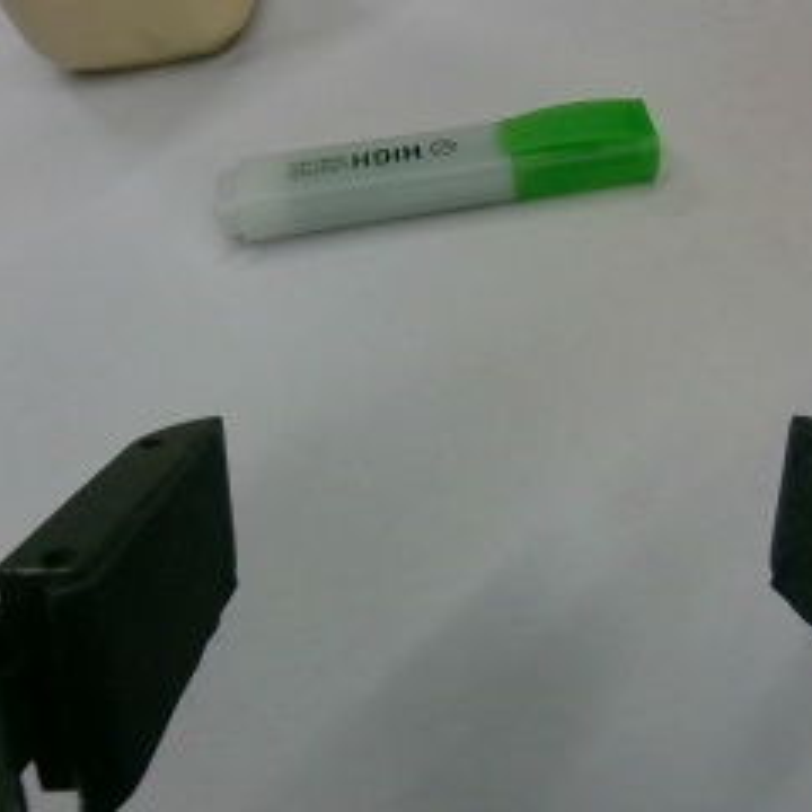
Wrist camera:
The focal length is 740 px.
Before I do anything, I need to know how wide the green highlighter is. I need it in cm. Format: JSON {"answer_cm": 2.2}
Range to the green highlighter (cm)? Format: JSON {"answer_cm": 20.7}
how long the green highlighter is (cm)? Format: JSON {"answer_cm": 12.5}
